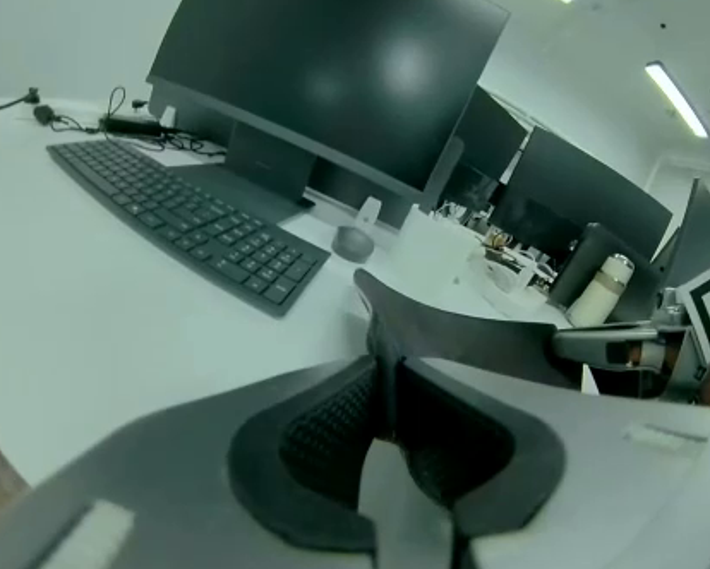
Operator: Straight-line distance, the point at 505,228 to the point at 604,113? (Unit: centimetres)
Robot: About 366.6 cm.
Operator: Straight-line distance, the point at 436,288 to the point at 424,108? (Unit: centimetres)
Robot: About 26.3 cm.
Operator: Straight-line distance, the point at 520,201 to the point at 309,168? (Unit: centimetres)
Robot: About 65.9 cm.
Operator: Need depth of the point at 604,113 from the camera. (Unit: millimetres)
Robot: About 1999 mm.
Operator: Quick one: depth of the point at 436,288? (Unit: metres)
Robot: About 0.384 m.
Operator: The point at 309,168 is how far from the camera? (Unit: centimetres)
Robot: About 41.2 cm.
